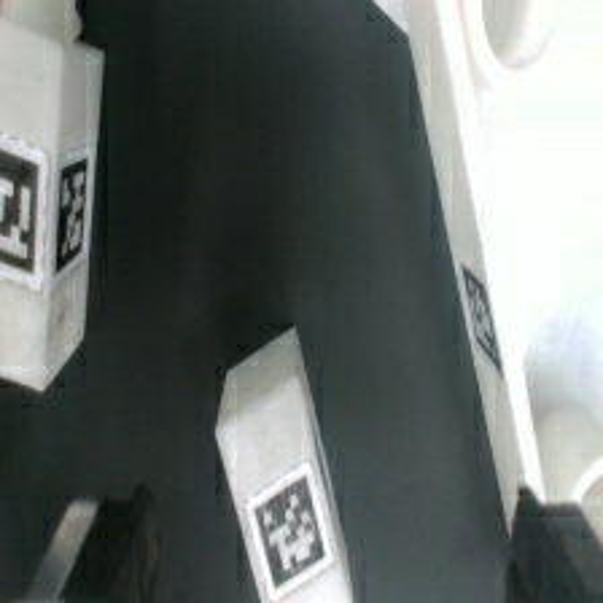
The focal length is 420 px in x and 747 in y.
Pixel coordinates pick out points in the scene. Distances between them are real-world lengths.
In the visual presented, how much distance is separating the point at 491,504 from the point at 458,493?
15mm

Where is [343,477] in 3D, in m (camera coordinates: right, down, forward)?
(0.016, 0.044, 0.184)

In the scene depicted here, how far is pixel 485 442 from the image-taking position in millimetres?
185

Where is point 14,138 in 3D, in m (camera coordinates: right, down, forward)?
(-0.086, -0.026, 0.126)

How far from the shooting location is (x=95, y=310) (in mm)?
166

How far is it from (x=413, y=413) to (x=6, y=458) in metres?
0.168

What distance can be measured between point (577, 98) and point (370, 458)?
0.114 metres

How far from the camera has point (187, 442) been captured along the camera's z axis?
0.581 feet

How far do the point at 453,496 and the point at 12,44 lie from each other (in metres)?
0.187

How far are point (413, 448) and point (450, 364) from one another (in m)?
0.026

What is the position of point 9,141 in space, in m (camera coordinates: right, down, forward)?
(-0.088, -0.026, 0.126)

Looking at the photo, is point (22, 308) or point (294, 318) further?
point (294, 318)

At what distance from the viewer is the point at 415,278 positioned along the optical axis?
172 millimetres

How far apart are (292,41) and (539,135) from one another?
0.320ft

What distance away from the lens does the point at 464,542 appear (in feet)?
0.630

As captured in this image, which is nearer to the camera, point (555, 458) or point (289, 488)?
point (289, 488)

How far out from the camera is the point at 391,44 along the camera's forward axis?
157 mm

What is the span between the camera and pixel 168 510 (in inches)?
7.14

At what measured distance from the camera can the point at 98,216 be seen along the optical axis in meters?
0.161

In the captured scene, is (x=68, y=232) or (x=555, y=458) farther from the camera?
(x=555, y=458)

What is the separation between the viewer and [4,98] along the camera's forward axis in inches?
4.90
